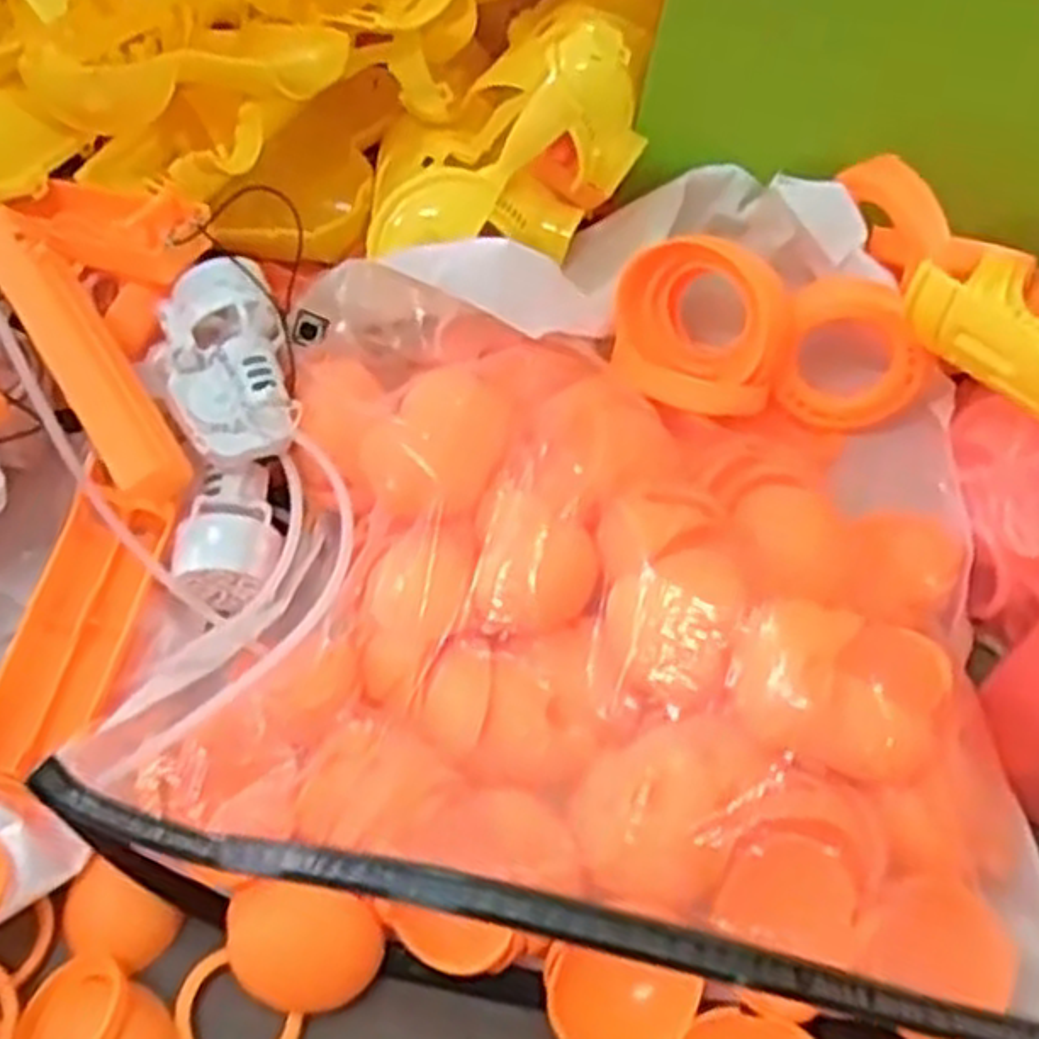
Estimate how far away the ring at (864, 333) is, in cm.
42.3
